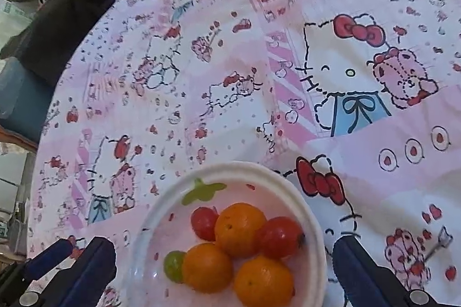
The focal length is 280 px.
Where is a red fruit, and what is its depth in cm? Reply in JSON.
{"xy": [279, 237], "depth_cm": 19.1}
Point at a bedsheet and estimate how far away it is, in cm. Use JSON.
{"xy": [394, 40], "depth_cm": 20.2}
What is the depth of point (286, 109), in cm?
23.9
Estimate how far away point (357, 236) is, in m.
0.183
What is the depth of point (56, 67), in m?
0.560
